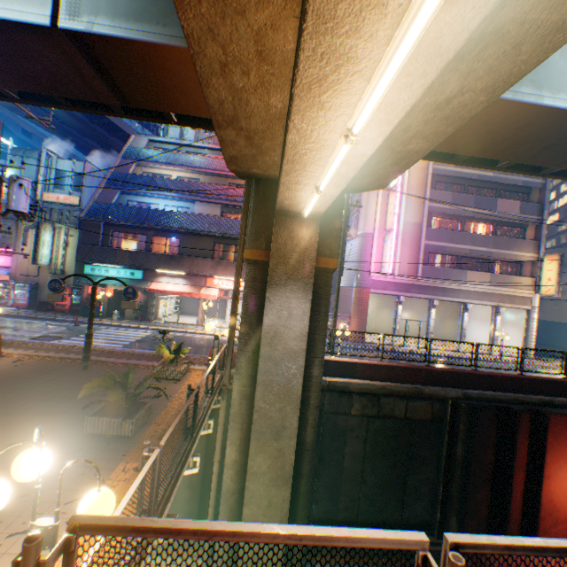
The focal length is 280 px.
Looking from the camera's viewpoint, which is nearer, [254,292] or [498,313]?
[254,292]

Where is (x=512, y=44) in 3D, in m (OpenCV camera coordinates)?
(2.62, -2.73, 3.24)

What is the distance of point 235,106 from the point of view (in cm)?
495

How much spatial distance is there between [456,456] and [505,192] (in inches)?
957

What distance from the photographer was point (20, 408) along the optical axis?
7164 mm

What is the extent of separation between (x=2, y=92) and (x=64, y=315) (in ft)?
53.8

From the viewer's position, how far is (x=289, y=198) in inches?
304

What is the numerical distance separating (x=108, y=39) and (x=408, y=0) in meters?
5.09

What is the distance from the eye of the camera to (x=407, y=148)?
570cm

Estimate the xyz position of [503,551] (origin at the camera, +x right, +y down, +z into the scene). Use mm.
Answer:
(1526, 1857, 1965)

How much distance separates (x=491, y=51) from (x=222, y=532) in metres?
5.43

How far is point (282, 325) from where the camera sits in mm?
9328

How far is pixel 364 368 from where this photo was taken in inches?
491

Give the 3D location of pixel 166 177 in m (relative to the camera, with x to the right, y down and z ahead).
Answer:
(-11.09, -10.00, 26.78)

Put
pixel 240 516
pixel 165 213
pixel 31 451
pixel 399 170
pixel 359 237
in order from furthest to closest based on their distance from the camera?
pixel 359 237
pixel 165 213
pixel 240 516
pixel 399 170
pixel 31 451

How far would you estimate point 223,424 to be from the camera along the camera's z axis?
995cm

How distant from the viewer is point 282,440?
932 cm

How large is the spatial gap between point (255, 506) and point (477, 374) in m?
10.8

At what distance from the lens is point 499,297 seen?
24.0 m

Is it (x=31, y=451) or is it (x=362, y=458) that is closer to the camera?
(x=31, y=451)

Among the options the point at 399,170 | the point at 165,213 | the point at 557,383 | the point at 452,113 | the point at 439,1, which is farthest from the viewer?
the point at 165,213

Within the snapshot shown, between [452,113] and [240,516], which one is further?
[240,516]

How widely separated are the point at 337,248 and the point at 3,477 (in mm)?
9563
